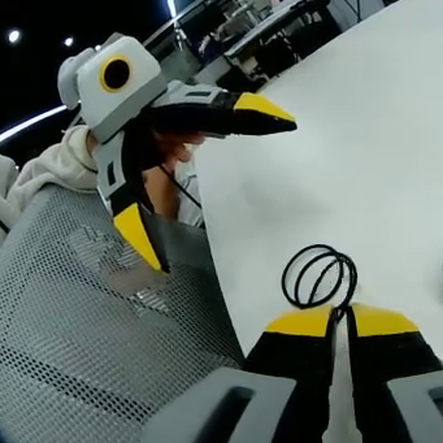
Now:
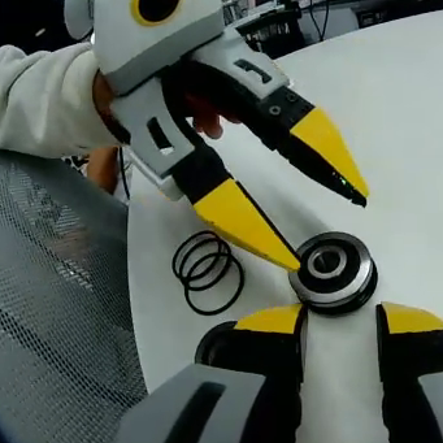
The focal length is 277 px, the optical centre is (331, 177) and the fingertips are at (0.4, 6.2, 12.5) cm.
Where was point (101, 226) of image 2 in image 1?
[178, 255]
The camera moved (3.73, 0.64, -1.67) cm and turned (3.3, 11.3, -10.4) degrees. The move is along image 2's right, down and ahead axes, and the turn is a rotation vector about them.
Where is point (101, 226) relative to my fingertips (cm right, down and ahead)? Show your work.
Match in image 1: (178, 255)
Lens distortion: too large to triangulate
Depth by eye: about 20.9 cm
Right of the camera: about -23.7 cm
Down from the camera: about 5.1 cm
Offset = (right, down, depth) - fingertips = (-23.7, 5.1, 20.9) - (0.4, 6.2, 12.5) = (-24.1, -1.1, 8.4) cm
Is that point where the fingertips would close? no
